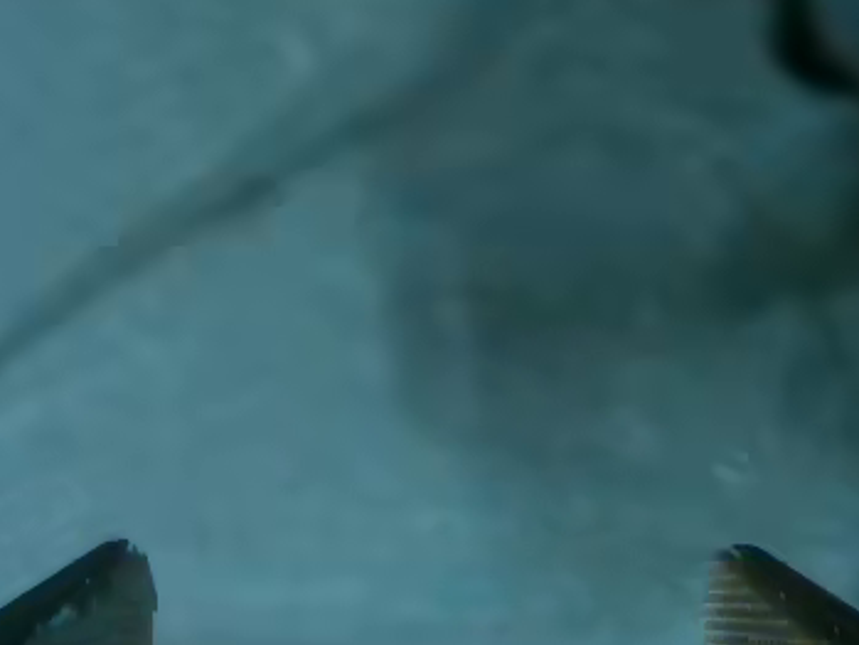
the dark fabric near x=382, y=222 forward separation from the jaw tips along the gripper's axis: 55 mm
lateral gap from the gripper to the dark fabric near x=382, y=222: left by 7 mm
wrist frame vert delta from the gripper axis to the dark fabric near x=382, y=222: up by 26 mm
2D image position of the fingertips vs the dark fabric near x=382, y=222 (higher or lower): lower
